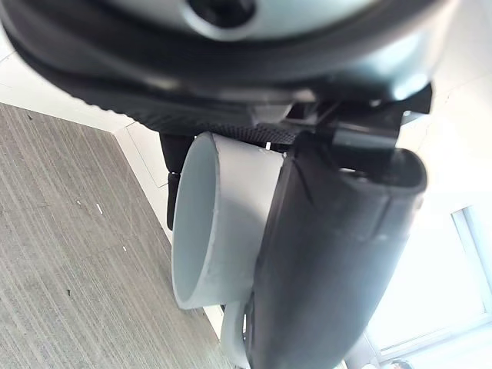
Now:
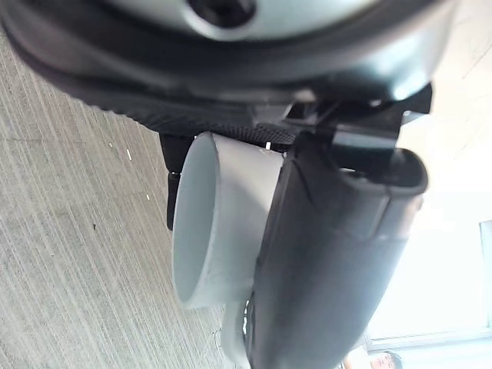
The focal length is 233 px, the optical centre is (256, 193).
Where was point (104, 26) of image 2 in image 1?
on the gripper
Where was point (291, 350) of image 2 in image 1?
moved
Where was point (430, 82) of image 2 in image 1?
on the gripper
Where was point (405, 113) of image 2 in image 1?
on the gripper
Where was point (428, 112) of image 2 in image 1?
on the gripper
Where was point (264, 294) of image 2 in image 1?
on the gripper
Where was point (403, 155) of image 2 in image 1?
on the gripper
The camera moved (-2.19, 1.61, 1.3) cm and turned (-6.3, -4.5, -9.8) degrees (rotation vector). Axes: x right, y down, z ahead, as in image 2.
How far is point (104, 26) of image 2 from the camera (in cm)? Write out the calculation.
Match in image 1: it moves with the camera, so can't triangulate
Depth by eye ≈ 4.1 cm
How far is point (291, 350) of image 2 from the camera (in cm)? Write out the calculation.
Match in image 1: it moved, so can't triangulate
Depth by eye ≈ 7.0 cm
